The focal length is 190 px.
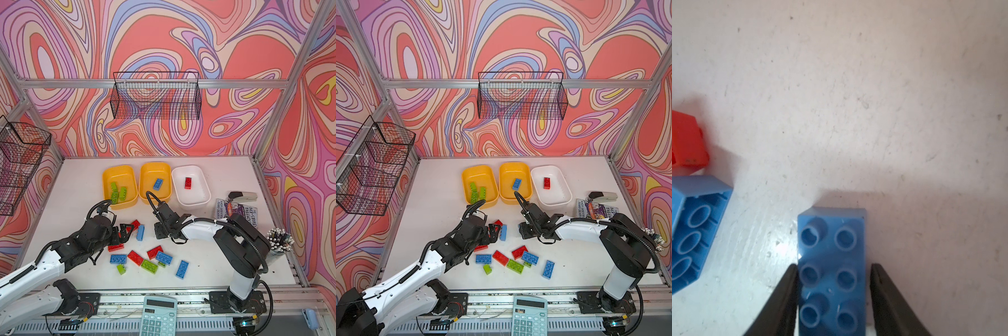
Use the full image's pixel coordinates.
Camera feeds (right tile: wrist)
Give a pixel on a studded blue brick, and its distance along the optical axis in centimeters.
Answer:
(832, 247), 8.4 centimeters

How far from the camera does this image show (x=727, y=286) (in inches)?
4.62

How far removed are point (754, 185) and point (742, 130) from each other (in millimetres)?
33

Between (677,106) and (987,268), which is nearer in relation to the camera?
(987,268)

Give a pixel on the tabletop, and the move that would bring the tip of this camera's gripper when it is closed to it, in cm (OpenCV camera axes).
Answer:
(952,116), offset (5.9, -7.3, -0.1)

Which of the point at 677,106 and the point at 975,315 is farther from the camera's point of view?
the point at 677,106

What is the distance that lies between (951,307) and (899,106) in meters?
0.095

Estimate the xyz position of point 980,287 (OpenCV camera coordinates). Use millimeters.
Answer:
(66, 52, 91)

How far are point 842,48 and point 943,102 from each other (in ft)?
0.195

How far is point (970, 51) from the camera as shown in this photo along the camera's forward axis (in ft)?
0.302

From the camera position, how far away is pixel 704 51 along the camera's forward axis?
121mm

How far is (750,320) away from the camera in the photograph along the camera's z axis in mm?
114

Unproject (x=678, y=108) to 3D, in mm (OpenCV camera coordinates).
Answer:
(-111, -39, 125)

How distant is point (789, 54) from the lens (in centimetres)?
10.9

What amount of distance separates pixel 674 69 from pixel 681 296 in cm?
14.6

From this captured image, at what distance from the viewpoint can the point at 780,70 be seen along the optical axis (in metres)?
0.110

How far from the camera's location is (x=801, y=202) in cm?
10.8

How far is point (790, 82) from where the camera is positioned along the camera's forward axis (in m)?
0.109
